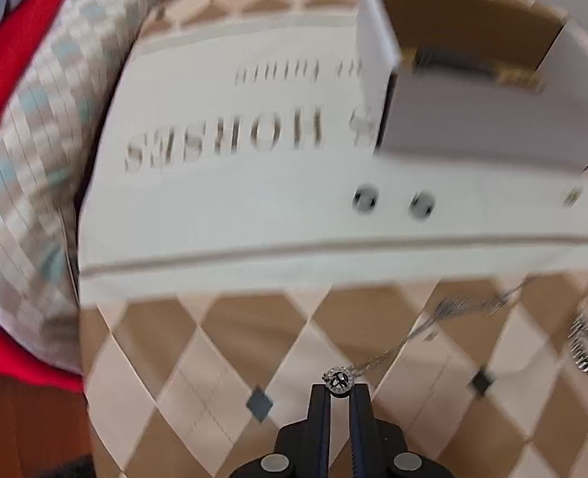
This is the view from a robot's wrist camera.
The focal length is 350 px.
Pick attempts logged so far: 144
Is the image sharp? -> No, it's rather blurry
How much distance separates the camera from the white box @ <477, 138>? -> Estimated at 195 mm.
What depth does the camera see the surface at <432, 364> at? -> About 164 mm.
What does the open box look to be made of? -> It looks like it's made of cardboard.
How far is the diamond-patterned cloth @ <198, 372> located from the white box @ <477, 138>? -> Somewhere around 217 mm.
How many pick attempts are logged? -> 144 pick attempts
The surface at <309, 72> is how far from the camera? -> Depth: 251 mm.
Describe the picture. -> A dark gripper is at a thin silver chain with a round pendant on a brown and cream diamond-patterned surface, with an open pale box and two small round silvery pieces farther back.
